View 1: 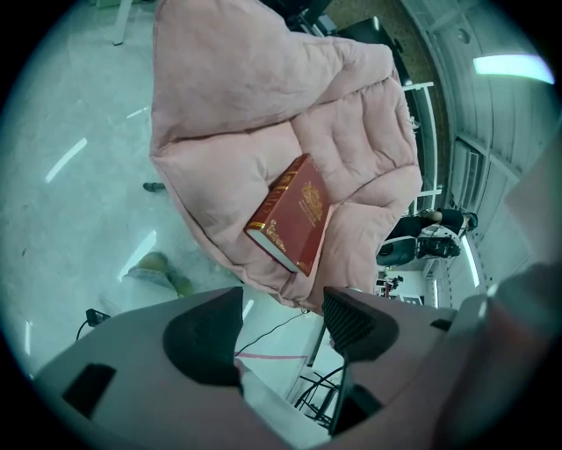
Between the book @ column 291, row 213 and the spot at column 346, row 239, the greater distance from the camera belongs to the spot at column 346, row 239.
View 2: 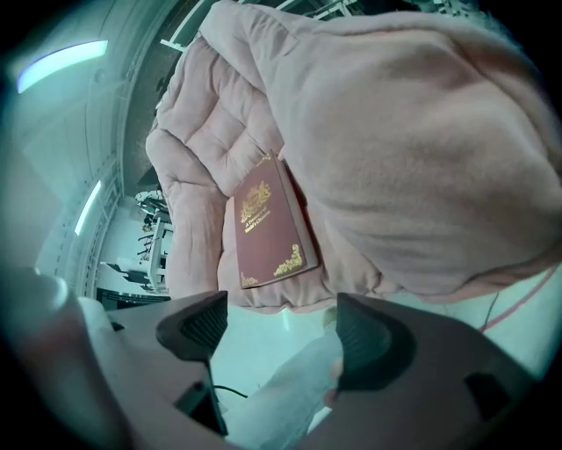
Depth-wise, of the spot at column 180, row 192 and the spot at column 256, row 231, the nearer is the spot at column 256, row 231.
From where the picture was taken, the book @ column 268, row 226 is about 0.227 metres away.
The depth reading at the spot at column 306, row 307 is 0.215 metres.
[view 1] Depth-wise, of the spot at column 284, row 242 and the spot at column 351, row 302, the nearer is the spot at column 351, row 302.
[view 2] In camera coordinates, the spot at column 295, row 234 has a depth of 0.182 metres.
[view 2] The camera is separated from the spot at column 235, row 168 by 0.408 metres.
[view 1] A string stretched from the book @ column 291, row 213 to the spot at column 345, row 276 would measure 0.203 metres.
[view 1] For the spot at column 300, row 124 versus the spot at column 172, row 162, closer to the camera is the spot at column 172, row 162.
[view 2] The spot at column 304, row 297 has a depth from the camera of 0.212 metres.
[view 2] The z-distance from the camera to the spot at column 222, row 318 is 0.075 metres.
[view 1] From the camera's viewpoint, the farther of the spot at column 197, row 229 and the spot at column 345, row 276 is the spot at column 345, row 276.
